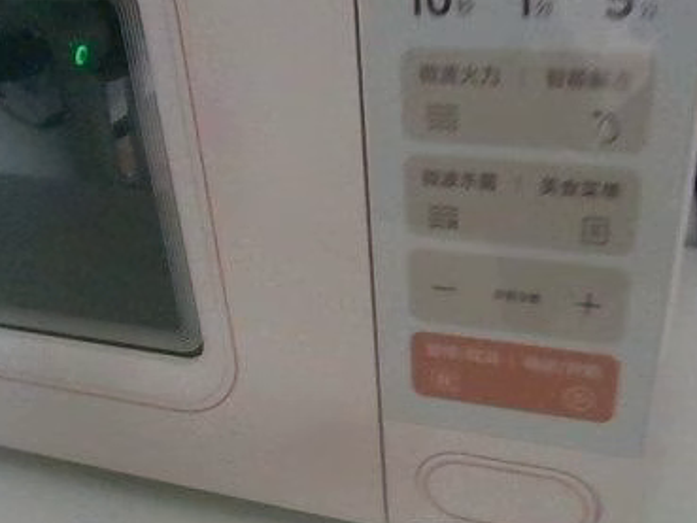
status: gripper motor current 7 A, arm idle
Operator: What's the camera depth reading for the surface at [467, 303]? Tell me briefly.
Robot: Looks like 202 mm.
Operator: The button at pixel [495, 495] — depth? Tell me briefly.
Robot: Depth: 230 mm.
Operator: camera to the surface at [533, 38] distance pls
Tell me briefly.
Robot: Maybe 166 mm.
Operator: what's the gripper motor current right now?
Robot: the gripper motor current is 7 A.
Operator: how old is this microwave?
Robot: i can't tell the microwave's age from a photo.
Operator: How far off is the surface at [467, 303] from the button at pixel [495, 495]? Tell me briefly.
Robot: ~70 mm
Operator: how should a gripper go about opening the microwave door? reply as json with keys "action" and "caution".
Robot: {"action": "press the rounded button at the bottom of the control panel, which looks like the door release, then let the door swing open", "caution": "push gently and keep clear of the door as it opens"}
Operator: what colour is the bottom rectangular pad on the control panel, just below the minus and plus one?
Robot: it's a reddish orange.
